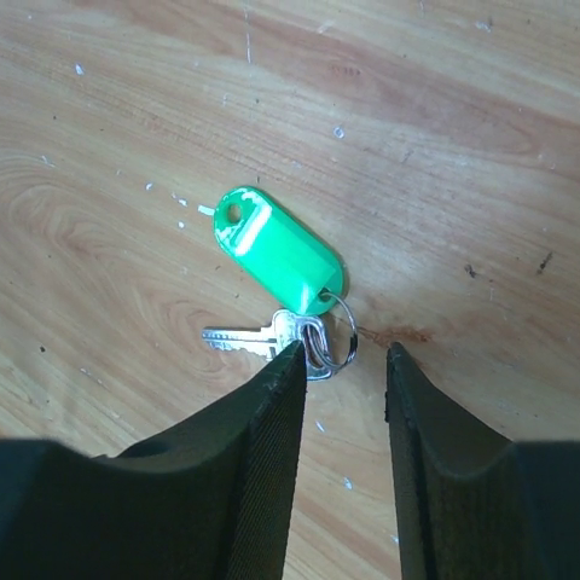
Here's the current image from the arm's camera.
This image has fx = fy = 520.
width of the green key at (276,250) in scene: 21 mm
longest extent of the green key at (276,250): 48 mm
